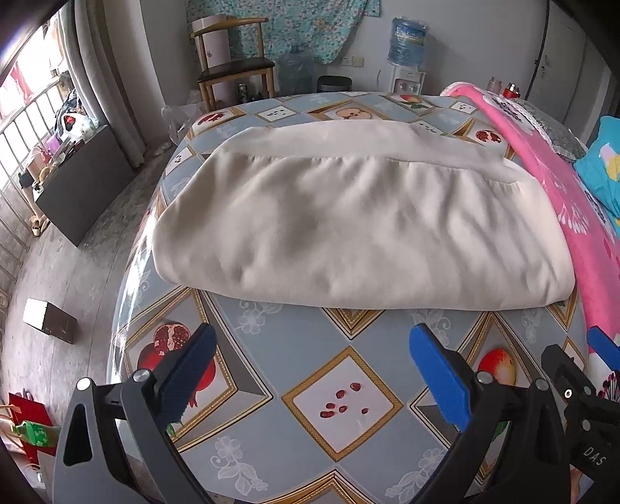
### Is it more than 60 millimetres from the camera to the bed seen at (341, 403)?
Yes.

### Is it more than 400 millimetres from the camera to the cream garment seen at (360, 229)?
No.

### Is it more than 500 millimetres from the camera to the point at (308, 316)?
No.

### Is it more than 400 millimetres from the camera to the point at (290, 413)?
No.

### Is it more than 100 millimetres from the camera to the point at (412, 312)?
Yes.

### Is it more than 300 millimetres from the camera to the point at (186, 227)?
No.

